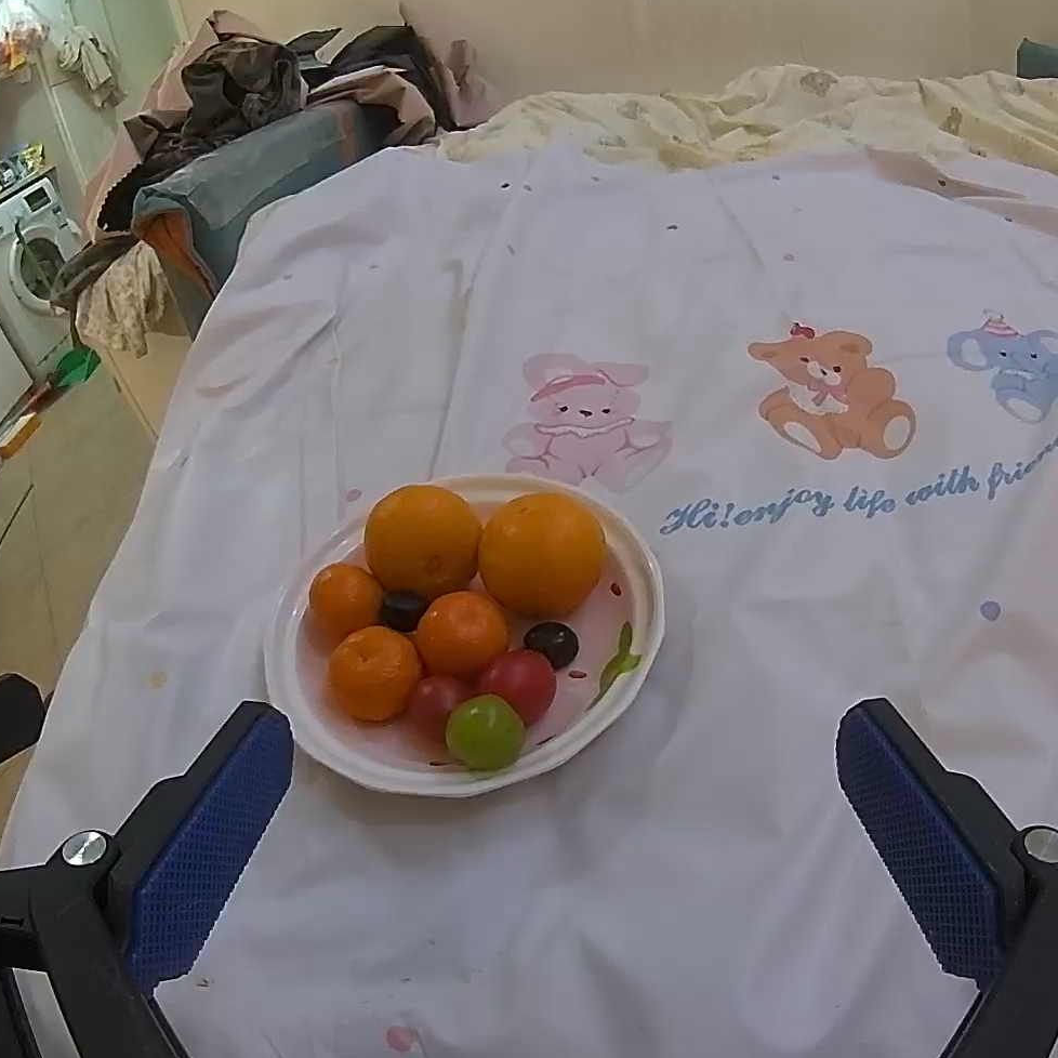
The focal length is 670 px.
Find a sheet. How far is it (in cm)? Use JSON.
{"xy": [942, 439], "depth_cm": 36.2}
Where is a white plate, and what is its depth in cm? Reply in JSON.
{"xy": [388, 756], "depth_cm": 27.4}
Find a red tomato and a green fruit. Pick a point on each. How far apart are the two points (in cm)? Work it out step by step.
Red tomato: pixel (521, 678), depth ≈ 28.2 cm
Green fruit: pixel (485, 732), depth ≈ 25.1 cm
Gap in the image plane ≈ 1.9 cm
Depth gap = 28.2 - 25.1 = 3.1 cm
Distance = √(gap in the image plane² + depth gap²) = √(1.9² + 3.1²) = 3.6 cm
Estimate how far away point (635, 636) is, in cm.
29.8
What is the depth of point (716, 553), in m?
0.333
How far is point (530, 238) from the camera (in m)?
0.627
